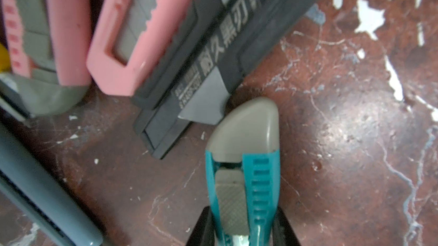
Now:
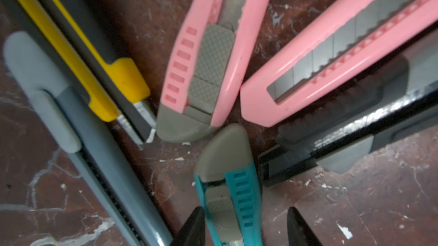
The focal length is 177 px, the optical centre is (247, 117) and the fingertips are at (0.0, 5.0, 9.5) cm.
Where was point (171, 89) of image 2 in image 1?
[13, 52]
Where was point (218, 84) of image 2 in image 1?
[46, 32]
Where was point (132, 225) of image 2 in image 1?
[46, 217]
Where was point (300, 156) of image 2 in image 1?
[172, 112]
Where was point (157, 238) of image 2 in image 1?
[78, 227]
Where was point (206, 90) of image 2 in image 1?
[39, 44]
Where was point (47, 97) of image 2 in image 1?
out of view
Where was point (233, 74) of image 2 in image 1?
[58, 16]
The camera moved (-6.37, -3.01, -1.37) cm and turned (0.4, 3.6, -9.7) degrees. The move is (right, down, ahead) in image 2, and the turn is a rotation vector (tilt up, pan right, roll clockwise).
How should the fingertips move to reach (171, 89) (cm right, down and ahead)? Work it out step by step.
Match in image 1: (13, 52)
Lens distortion: small
Without the rotation = (13, 52) rotated by (-0.4, -3.6, 9.7) degrees = (-3, 5)
Parallax in x = -3 - 171 = -174 px
Pixels from centre = -3 - 247 = -250 px
Depth = (focal length · move right - pixels from centre · move ahead) / parallax = (177 · (-6.37) - (-250) · (-1.37)) / (-174) = (-1127.49 - 342.5) / (-174) = -1469.99 / (-174) = 8.4 cm
Right of the camera = (x - centre x) · depth / focal length = (171 - 247) · 8.4 / 177 = -3.6 cm
Down from the camera = (y - centre y) · depth / focal length = (89 - 117) · 8.4 / 177 = -1.3 cm
Offset = (right, down, depth) - fingertips = (-3.6, -1.3, 8.4) - (0.0, 5.0, 9.5) = (-3.6, -6.3, -1.1) cm
Between the fingers? no
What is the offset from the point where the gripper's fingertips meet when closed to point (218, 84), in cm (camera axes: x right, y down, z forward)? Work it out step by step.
Match in image 1: (46, 32)
Lens distortion: small
Without the rotation = (46, 32) rotated by (-0.4, -3.6, 9.7) degrees = (39, -9)
Parallax in x = 39 - 218 = -179 px
Pixels from centre = 39 - 247 = -208 px
Depth = (focal length · move right - pixels from centre · move ahead) / parallax = (177 · (-6.37) - (-208) · (-1.37)) / (-179) = (-1127.49 - 284.96) / (-179) = -1412.45 / (-179) = 7.9 cm
Right of the camera = (x - centre x) · depth / focal length = (218 - 247) · 7.9 / 177 = -1.3 cm
Down from the camera = (y - centre y) · depth / focal length = (84 - 117) · 7.9 / 177 = -1.5 cm
Offset = (right, down, depth) - fingertips = (-1.3, -1.5, 7.9) - (0.0, 5.0, 9.5) = (-1.3, -6.5, -1.6) cm
Between the fingers? no
